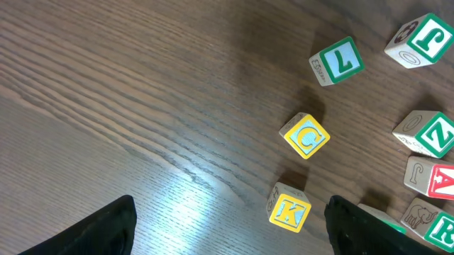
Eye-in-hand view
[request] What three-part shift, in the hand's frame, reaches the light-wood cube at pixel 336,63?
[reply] About 90 mm to the right, 37 mm up and 124 mm forward.
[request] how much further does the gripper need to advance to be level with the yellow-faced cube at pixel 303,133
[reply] Around 105 mm forward.
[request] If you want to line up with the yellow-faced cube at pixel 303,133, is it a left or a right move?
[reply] The yellow-faced cube at pixel 303,133? right.
